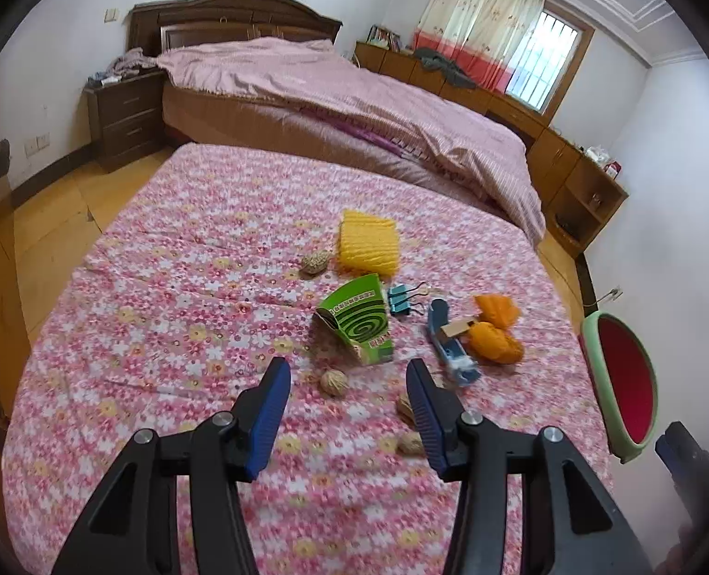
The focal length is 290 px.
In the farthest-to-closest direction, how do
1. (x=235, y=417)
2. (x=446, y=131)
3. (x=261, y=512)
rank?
(x=446, y=131), (x=261, y=512), (x=235, y=417)

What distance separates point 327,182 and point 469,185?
1.807ft

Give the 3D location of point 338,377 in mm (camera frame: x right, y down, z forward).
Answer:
(-10, 57, 173)

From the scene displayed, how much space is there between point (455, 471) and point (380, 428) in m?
0.111

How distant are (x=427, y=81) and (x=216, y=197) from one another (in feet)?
10.256

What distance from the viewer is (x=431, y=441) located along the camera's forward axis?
7.7 cm

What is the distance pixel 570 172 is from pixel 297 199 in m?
2.784

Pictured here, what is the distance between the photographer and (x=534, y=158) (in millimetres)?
2243

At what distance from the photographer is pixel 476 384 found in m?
0.205

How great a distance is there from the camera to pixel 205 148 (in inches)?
12.93

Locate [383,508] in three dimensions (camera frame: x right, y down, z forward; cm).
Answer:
(1.8, 13.0, 13.0)

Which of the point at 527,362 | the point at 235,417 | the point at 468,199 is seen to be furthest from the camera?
the point at 468,199

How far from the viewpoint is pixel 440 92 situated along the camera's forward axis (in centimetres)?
238.6

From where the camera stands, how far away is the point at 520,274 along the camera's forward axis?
336 mm

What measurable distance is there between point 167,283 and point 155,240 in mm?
56

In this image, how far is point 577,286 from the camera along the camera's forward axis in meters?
1.648

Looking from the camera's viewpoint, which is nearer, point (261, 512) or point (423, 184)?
point (261, 512)

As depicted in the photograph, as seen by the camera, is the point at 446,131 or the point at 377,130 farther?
the point at 446,131

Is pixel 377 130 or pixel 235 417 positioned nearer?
pixel 235 417

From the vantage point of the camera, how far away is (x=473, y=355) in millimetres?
223

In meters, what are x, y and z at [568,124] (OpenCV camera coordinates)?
(2.368, -1.805, 2.078)

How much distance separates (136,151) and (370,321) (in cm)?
169.9

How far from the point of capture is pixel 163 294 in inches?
6.96
